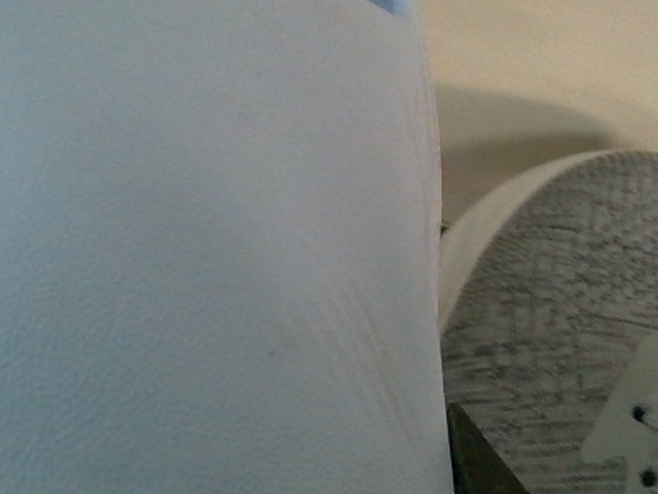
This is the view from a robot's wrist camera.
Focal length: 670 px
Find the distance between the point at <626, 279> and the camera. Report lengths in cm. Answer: 17 centimetres, roughly.
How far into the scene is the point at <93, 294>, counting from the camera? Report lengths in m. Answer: It's about 0.06 metres away.
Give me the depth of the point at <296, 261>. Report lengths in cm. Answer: Roughly 7 centimetres.
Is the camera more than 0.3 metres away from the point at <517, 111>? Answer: no
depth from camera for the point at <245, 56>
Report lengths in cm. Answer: I'd estimate 8 centimetres.
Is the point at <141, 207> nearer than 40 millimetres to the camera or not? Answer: no
